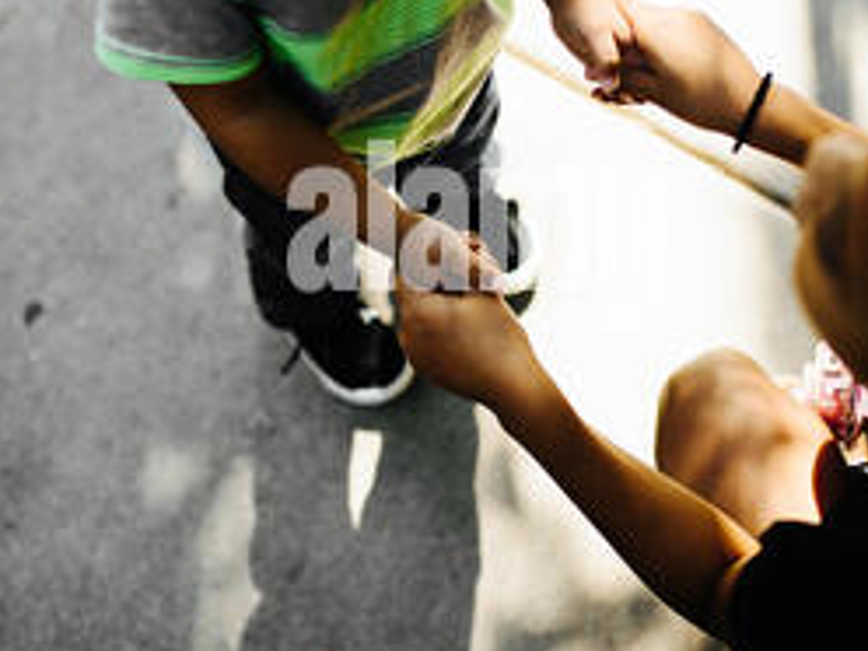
[request] What's the distance between point (778, 491) and the black sneaker at (355, 358)? Answer in cm. Reply in plain English.
[reply] Point (778, 491) and the black sneaker at (355, 358) are 31.2 cm apart.
[request] In the actual world, point (43, 117) is how far from point (337, 635)? Answer in cm. Reply in plain English.
[reply] In the real scene, point (43, 117) and point (337, 635) are separated by 48.8 cm, point to point.
[request] Does the camera see point (337, 635) at a greater distance than point (778, 491)? Write 1 for yes and 0 for no.
[reply] 1
[request] What's the depth of the black sneaker at (355, 358) in this frame? Answer in cm. Reply in plain English.
[reply] Relative to the camera, the black sneaker at (355, 358) sits at a depth of 79.8 cm.
[request] How far is point (302, 575) from me, looking through this camera? Answer in cm. Reply in plain English.
[reply] The depth of point (302, 575) is 78.6 cm.
